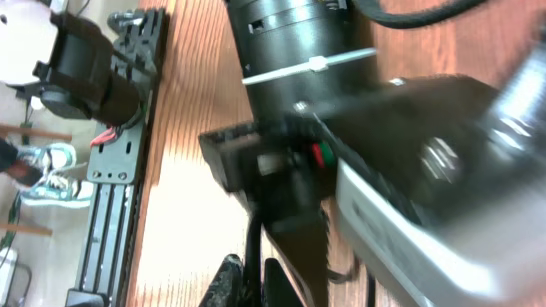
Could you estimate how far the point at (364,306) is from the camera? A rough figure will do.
13 inches

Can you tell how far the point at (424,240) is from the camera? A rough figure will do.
3 inches

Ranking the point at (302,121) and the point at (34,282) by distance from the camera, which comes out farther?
the point at (34,282)

